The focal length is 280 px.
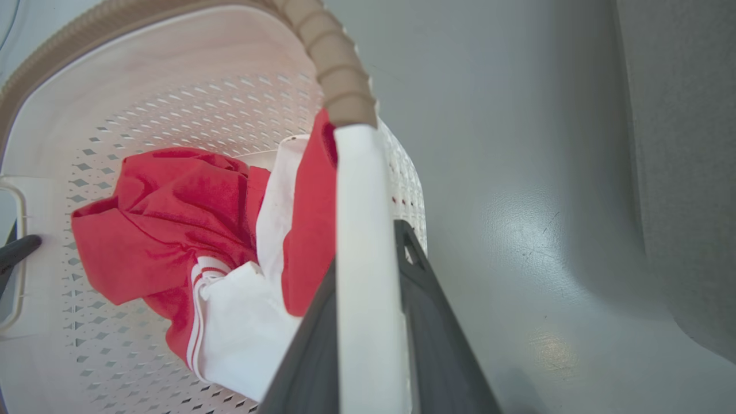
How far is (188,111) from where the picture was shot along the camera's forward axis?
18.7 cm

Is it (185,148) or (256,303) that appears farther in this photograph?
(185,148)

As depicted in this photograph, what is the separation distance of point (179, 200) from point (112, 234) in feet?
0.163

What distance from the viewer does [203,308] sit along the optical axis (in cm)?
17.5

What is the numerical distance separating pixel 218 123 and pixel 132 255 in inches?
4.19

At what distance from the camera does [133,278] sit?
18.4 centimetres

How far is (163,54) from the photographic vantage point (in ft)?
0.441

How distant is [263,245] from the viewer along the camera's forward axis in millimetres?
174

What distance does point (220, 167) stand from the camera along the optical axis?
0.219m

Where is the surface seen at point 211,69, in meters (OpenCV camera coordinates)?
(-0.085, -0.073, 0.149)

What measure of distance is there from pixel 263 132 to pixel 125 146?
103 mm

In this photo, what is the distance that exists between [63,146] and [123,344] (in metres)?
0.154

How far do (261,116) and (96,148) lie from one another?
0.413 ft

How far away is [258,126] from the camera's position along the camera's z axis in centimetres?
20.9

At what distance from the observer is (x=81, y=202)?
8.08 inches

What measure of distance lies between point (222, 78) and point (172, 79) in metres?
0.028

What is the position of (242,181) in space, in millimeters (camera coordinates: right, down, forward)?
(-95, -17, 210)

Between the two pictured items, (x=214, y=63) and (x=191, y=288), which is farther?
(x=191, y=288)

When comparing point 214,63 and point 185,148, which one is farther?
point 185,148

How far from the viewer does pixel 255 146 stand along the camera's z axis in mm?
234

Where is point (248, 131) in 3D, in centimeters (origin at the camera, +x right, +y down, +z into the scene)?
(-9.3, -5.6, 21.6)
